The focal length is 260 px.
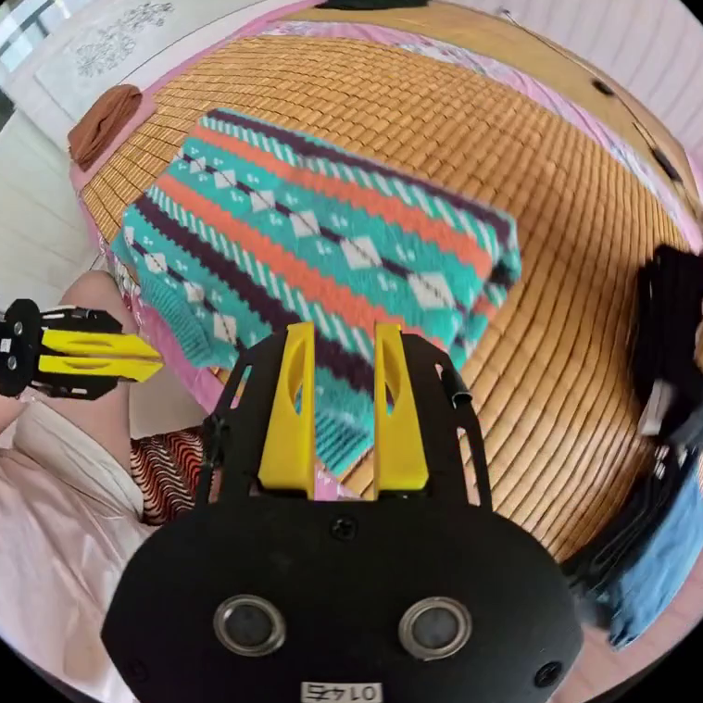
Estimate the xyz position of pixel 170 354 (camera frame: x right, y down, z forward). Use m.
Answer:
(-0.273, 0.011, 0.338)

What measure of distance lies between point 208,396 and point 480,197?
48.6 centimetres

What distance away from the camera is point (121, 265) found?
0.365m

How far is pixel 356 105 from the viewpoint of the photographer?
1.215 ft

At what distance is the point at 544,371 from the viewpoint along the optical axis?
0.289m

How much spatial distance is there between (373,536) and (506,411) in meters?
0.305

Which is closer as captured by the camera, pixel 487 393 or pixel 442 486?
pixel 442 486

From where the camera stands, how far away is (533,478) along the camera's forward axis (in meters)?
0.271

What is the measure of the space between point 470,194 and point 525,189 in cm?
11.1

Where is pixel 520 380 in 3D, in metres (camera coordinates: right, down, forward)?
(0.214, 0.041, 0.291)

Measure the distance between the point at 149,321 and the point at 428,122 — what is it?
619mm

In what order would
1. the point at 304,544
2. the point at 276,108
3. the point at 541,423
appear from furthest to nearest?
the point at 276,108 → the point at 541,423 → the point at 304,544

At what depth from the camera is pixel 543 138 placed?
0.336 m

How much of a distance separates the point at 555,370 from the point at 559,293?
111 mm

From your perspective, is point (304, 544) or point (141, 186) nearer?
point (304, 544)

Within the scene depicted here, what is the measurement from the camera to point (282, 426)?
7.4cm

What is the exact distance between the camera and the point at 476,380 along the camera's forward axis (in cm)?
29.4

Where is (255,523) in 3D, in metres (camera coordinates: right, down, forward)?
(-0.020, 0.038, 0.047)

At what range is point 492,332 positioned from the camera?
0.979 feet

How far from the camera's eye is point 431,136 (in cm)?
34.9

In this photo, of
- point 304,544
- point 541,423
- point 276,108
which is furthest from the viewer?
point 276,108

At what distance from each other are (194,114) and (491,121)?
717mm

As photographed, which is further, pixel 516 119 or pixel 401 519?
pixel 516 119
